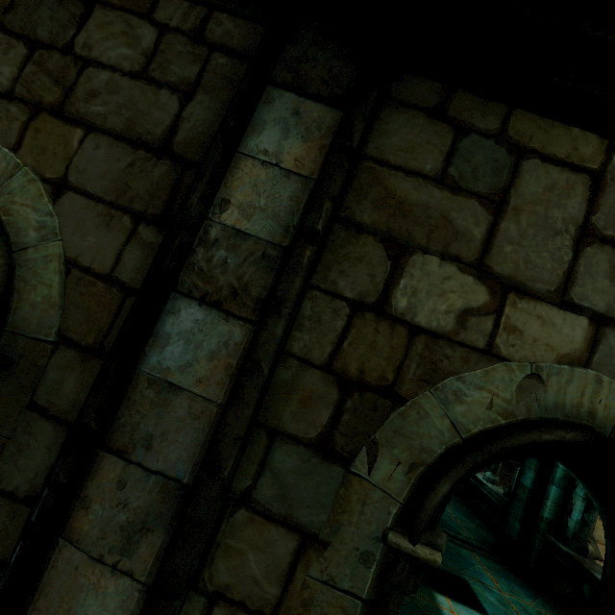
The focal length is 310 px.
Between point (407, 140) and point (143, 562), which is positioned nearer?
point (143, 562)

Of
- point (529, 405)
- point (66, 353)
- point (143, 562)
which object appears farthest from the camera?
point (66, 353)

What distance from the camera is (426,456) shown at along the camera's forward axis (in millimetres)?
1154

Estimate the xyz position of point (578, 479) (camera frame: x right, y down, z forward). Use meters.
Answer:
(1.12, 0.71, 1.27)

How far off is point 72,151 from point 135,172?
1.02 feet

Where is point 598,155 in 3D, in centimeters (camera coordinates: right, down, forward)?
(120, -63, 127)

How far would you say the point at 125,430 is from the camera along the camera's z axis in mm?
1070

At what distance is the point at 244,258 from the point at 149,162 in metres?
0.68

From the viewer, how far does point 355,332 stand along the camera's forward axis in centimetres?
122

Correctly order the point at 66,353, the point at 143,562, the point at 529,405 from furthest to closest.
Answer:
the point at 66,353 > the point at 529,405 > the point at 143,562

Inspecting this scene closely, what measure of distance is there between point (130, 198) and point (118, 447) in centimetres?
100

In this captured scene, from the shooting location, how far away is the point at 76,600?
101 cm

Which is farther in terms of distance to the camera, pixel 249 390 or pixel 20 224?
pixel 20 224

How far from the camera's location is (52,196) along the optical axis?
1.35m

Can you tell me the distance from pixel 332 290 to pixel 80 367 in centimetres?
107

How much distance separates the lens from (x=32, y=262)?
1.30m

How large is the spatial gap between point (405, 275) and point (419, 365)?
0.36 metres

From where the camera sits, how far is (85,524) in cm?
104

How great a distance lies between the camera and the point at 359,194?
1.29 metres

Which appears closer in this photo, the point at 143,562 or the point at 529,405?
the point at 143,562

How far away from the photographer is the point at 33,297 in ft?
4.20

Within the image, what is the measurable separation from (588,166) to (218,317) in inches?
63.4

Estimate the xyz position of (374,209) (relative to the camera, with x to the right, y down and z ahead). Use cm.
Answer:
(28, -41, 128)
